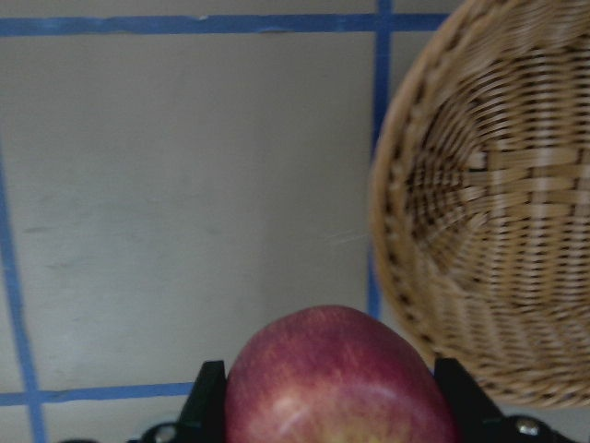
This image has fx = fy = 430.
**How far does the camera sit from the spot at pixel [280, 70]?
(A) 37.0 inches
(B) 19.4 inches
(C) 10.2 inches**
C

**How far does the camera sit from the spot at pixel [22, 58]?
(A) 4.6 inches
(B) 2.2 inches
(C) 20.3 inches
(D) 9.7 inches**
D

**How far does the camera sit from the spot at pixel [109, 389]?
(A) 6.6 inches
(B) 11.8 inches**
B

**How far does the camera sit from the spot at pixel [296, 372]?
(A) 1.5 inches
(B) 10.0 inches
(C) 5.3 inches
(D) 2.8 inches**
C

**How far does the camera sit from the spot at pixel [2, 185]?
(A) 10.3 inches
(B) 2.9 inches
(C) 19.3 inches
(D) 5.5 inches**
A

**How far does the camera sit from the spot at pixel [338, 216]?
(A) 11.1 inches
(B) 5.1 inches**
A

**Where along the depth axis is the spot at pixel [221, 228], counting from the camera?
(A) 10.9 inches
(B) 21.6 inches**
A

